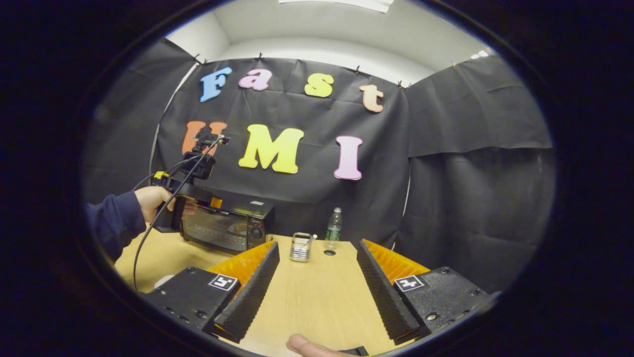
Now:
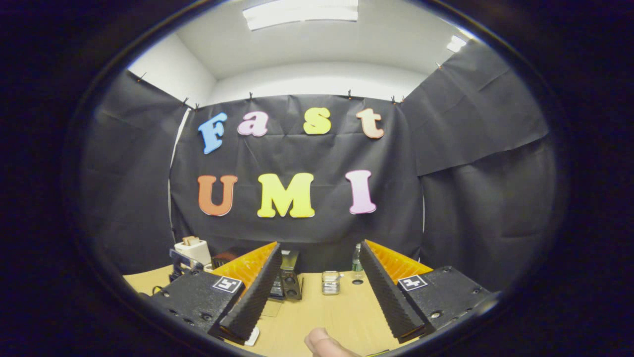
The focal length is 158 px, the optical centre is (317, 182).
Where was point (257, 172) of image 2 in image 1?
[248, 122]
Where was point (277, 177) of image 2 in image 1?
[266, 129]
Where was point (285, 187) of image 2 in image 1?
[273, 139]
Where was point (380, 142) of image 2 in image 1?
[377, 116]
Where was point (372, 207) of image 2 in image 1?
[358, 175]
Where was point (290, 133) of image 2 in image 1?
[289, 91]
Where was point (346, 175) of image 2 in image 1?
[337, 139]
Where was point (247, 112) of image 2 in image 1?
[253, 69]
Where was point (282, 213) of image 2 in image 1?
[264, 165]
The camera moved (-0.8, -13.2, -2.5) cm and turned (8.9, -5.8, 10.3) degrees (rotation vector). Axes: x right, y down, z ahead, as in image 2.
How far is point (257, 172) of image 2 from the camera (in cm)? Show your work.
Match in image 1: (248, 122)
Lens distortion: too large to triangulate
Depth by eye ≈ 97.0 cm
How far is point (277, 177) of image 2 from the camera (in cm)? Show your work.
Match in image 1: (266, 129)
Lens distortion: too large to triangulate
Depth by eye ≈ 97.5 cm
